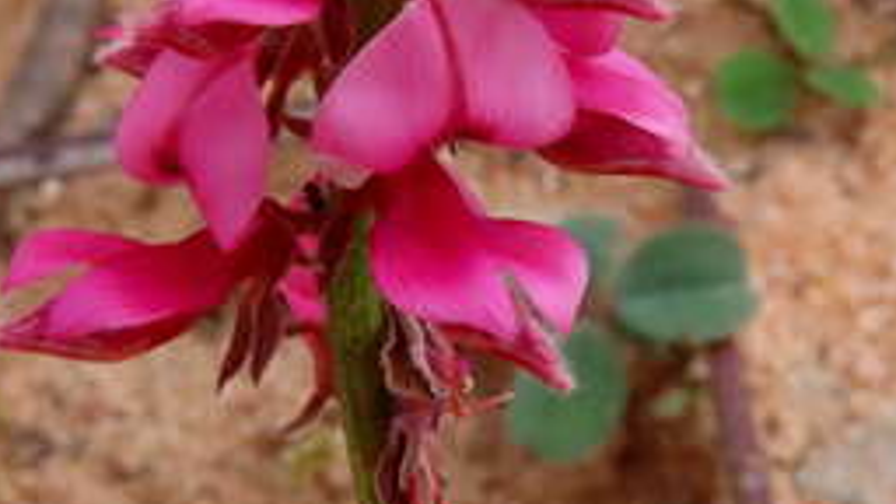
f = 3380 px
[INFO] d(the pink flower at 127,288, the small green leaflet at 687,288): 58 mm
[INFO] nearer of the seedling at 792,68 and the pink flower at 127,288: the pink flower
[INFO] range to the magenta flower at 446,82: 124 mm
[INFO] nearer item, the surface at 719,5 vs the surface at 596,372: the surface at 596,372
